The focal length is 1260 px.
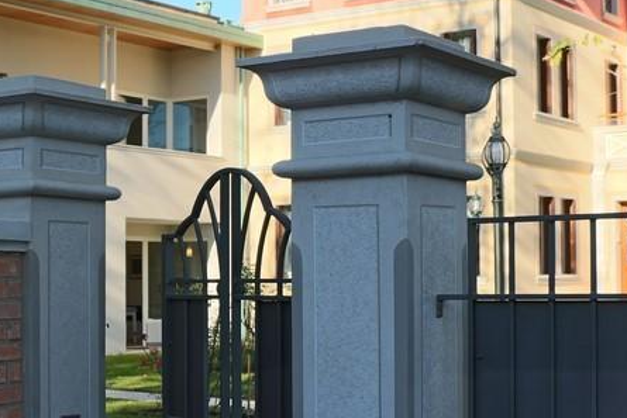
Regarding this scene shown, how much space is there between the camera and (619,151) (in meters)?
28.6

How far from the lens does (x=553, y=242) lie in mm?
3644

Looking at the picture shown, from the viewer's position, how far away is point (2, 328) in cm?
496

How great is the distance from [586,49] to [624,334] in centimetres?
2690

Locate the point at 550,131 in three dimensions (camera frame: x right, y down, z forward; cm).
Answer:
(493, -161, 2684)

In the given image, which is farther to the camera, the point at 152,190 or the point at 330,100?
the point at 152,190

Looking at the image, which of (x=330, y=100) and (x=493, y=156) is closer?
(x=330, y=100)

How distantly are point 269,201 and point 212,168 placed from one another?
2192cm

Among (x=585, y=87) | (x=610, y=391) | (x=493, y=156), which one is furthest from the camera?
(x=585, y=87)

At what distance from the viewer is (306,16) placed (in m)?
27.0

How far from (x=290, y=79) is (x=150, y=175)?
68.0 ft

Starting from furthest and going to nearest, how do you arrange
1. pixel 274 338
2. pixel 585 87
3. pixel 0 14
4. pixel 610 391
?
pixel 585 87 → pixel 0 14 → pixel 274 338 → pixel 610 391

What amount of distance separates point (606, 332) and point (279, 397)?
1.25 m

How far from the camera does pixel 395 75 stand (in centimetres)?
380

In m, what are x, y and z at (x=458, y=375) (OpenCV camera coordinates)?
(0.44, 0.51, 3.90)

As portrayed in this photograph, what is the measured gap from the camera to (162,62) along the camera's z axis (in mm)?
26809

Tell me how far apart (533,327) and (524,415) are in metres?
0.27

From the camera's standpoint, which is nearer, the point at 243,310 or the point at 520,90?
the point at 243,310

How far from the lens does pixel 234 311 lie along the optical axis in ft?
15.4

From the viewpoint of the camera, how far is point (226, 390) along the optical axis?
15.3 feet

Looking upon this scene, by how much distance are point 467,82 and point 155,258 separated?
2267cm

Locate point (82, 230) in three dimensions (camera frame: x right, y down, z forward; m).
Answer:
(-0.96, 0.09, 5.20)

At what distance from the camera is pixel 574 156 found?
1096 inches
